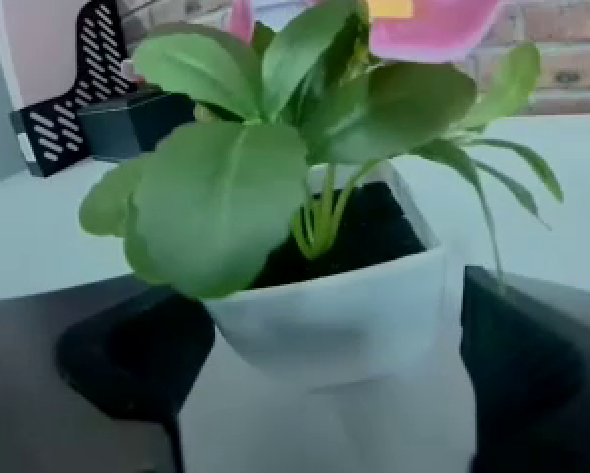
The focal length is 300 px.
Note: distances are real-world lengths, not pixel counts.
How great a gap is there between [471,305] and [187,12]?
0.576 meters

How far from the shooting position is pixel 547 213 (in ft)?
0.541

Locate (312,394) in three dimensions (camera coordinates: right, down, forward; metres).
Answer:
(0.006, 0.068, 0.132)

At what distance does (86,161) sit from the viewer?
513mm

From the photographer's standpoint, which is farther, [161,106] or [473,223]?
[161,106]

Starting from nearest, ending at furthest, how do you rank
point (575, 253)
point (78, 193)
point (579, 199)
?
point (575, 253), point (579, 199), point (78, 193)

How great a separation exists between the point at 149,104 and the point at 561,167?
0.477 meters

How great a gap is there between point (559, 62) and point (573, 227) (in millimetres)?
245

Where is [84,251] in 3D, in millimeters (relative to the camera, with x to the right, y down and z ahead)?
(-191, 25, 264)

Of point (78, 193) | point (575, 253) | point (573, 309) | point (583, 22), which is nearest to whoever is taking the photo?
point (573, 309)

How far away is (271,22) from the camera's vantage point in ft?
0.726

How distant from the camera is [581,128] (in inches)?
8.86

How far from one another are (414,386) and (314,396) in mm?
40

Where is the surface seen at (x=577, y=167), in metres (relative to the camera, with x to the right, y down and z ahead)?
(0.233, -0.037, 0.184)

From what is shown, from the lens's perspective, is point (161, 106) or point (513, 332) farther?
point (161, 106)

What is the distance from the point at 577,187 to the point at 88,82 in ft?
2.474

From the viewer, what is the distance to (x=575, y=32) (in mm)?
195

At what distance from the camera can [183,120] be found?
16.56 inches

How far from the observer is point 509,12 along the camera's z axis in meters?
0.218

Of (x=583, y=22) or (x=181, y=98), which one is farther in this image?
(x=181, y=98)

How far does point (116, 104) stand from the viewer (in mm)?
361

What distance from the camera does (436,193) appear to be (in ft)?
0.717

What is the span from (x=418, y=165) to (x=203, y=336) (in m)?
0.232
